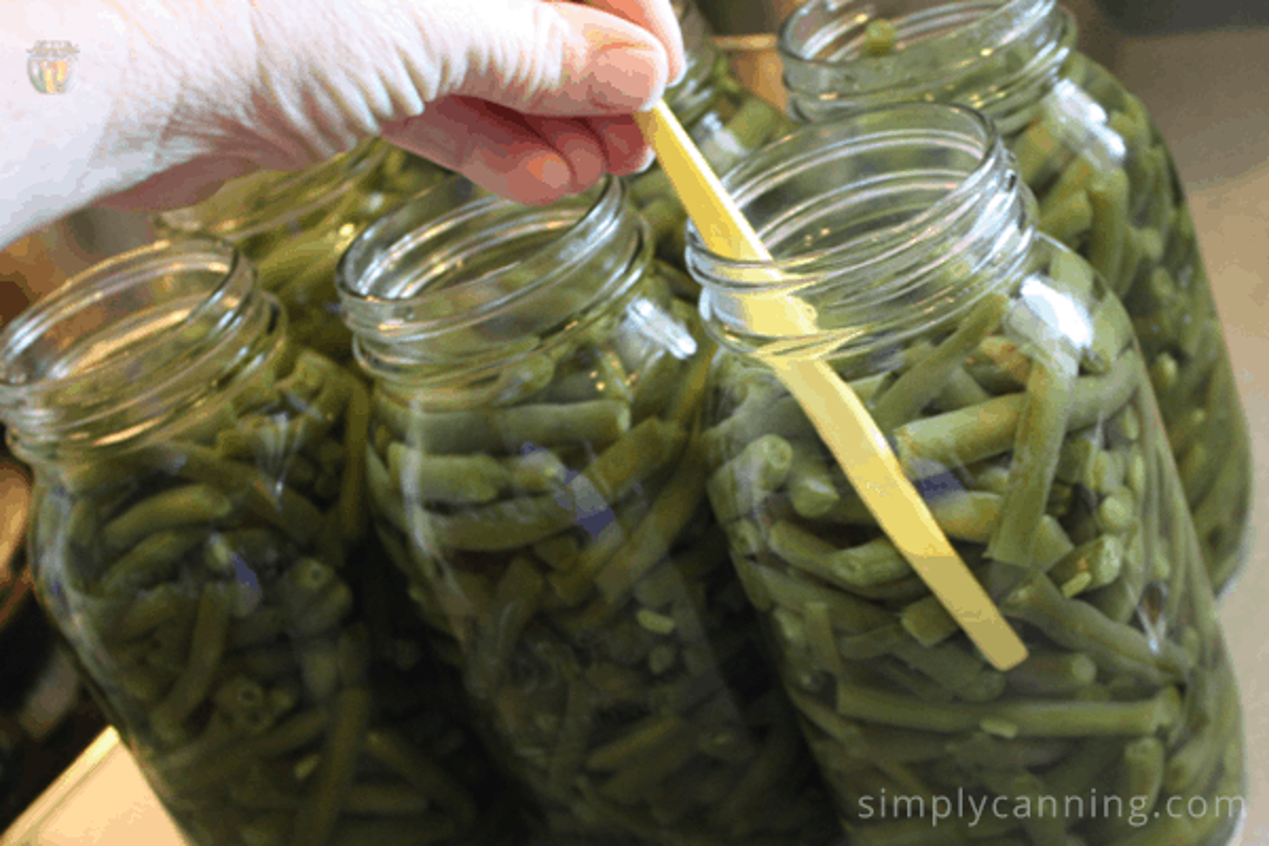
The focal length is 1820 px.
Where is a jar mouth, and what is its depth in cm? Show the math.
Pixel: (866, 223)
Endpoints: (705, 286), (1014, 168)
Size in pixels = sqrt((1014 - 705)^2 + (286 - 168)^2) = 331 px
Actual size: about 7.5 cm
Distance from the camera = focal length * actual size / size in pixels = 1820 * 7.5 / 331 = 41.2 cm
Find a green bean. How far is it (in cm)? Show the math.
Pixel: (1016, 715)
Endpoints: (838, 707), (1176, 715)
Size in pixels = sqrt((1176 - 838)^2 + (715 - 707)^2) = 338 px
Actual size: about 7.5 cm
Distance from the camera = focal length * actual size / size in pixels = 1820 * 7.5 / 338 = 40.4 cm
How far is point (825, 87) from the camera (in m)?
0.47
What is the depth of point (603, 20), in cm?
39.7
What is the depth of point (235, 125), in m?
0.39
